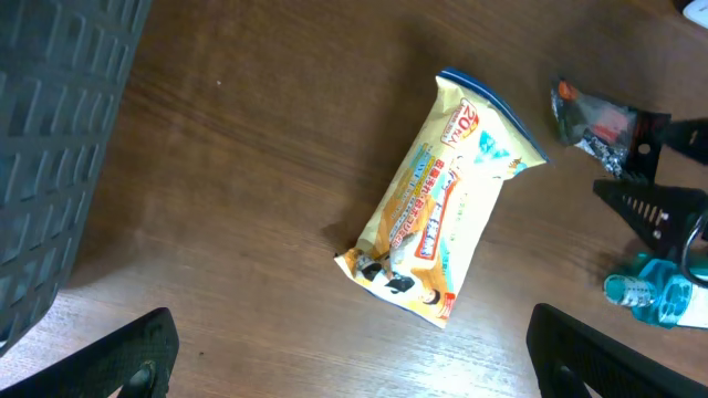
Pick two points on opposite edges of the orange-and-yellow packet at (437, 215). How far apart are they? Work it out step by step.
Real size ≈ 19.6 cm
Edges: (389, 301), (502, 99)
Size in the image = √((502 − 389)² + (301 − 99)²) = 231 px
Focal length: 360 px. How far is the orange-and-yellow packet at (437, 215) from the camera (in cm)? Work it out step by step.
Depth = focal length × real size ÷ size in the image = 360 × 19.6 ÷ 231 = 30.5 cm
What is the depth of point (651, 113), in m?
0.357
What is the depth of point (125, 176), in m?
0.303
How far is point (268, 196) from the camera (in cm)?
32.5
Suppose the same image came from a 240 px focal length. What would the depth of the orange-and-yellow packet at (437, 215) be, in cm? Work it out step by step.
Depth = focal length × real size ÷ size in the image = 240 × 19.6 ÷ 231 = 20.4 cm
